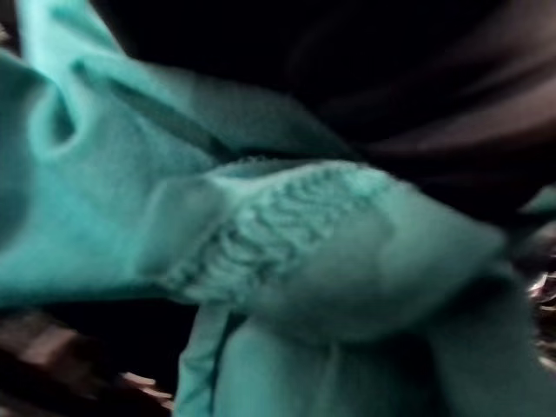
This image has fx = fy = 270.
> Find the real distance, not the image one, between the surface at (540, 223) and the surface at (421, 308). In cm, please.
Close to 5.9 cm.
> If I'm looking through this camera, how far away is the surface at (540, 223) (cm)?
About 8.8 cm.
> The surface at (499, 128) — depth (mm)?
Close to 70 mm.
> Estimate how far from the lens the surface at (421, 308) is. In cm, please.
Roughly 6.4 cm.
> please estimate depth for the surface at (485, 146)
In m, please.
Around 0.072 m.
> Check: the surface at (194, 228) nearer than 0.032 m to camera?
No
